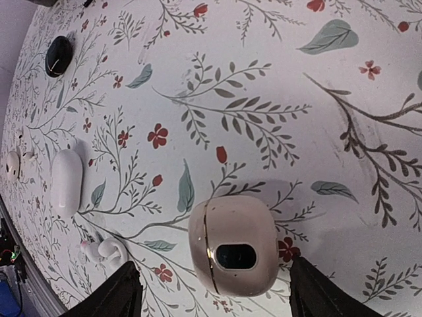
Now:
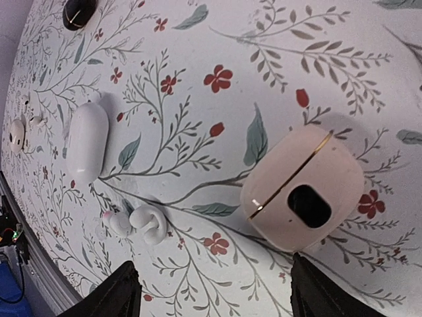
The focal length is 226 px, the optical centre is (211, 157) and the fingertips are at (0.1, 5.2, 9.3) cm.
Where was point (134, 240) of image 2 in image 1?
[106, 266]
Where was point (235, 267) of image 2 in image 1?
[179, 293]
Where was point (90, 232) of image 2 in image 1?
[74, 256]
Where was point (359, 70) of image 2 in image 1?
[274, 125]
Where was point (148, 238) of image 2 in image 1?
[113, 265]
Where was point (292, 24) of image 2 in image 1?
[216, 83]
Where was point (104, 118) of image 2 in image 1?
[78, 163]
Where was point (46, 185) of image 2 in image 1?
[38, 213]
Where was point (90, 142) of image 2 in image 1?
[67, 184]
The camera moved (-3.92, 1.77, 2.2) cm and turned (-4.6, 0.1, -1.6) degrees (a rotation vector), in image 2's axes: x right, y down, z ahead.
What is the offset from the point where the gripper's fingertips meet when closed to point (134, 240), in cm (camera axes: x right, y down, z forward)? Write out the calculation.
In image 1: (106, 266)
Lens distortion: too large to triangulate
Estimated depth ≈ 15.8 cm
Right of the camera ≈ -5.9 cm
Down from the camera ≈ 6.4 cm
From the fingertips = (right, down, depth) - fingertips = (-5.9, 6.4, 15.8) - (0.1, 5.2, 9.3) = (-6.0, 1.2, 6.5) cm
Between the fingers? no
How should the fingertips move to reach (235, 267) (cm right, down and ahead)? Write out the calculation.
In image 1: (179, 293)
Lens distortion: too large to triangulate
Estimated depth ≈ 12.1 cm
Right of the camera ≈ 1.4 cm
Down from the camera ≈ 6.4 cm
From the fingertips = (right, down, depth) - fingertips = (1.4, 6.4, 12.1) - (0.1, 5.2, 9.3) = (1.3, 1.2, 2.8) cm
Between the fingers? no
